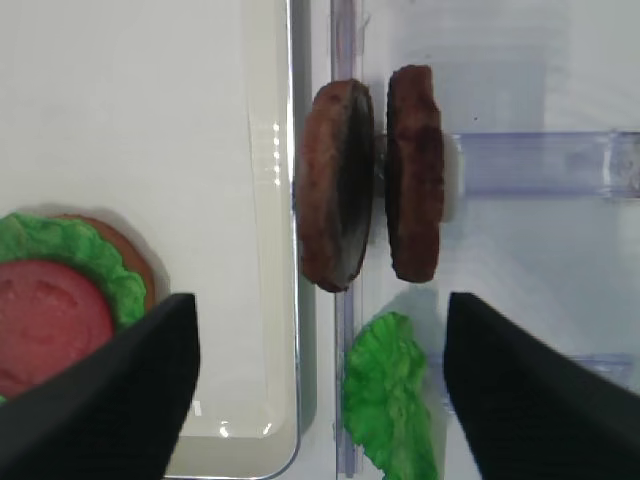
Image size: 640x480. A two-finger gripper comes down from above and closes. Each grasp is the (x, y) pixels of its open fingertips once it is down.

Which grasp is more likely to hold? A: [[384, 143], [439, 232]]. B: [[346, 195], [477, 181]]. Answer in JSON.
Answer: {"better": "B", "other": "too_narrow"}

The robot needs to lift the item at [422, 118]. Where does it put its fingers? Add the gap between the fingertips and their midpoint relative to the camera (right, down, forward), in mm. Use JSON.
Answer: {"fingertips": [[362, 174], [460, 170]], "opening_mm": 39, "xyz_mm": [35, -21, 195]}

